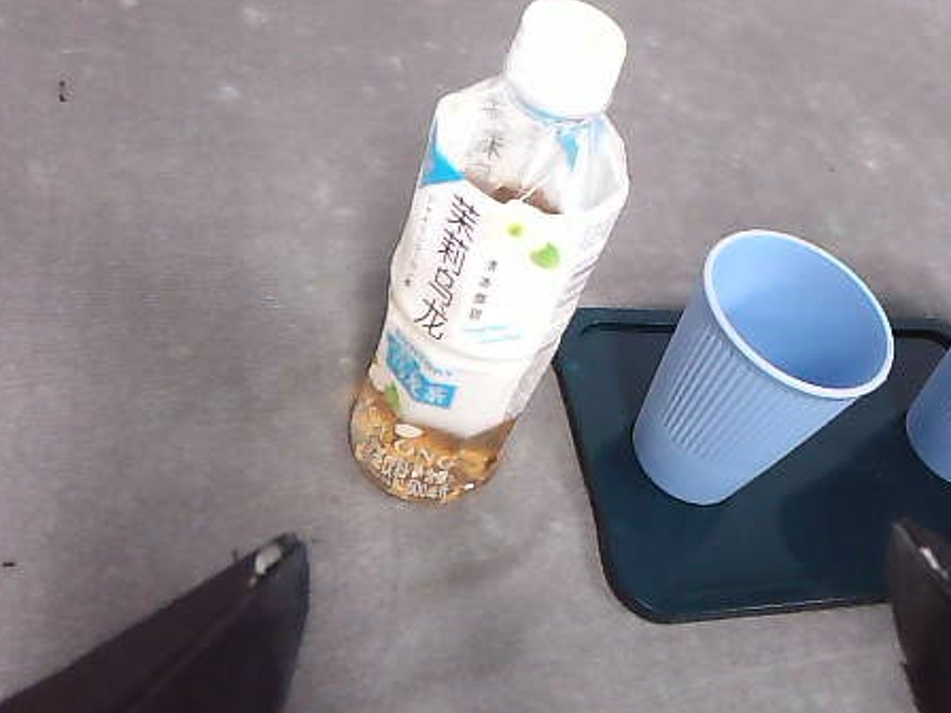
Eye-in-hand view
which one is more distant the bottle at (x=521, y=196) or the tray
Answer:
tray
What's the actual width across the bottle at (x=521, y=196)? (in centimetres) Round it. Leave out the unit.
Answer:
6
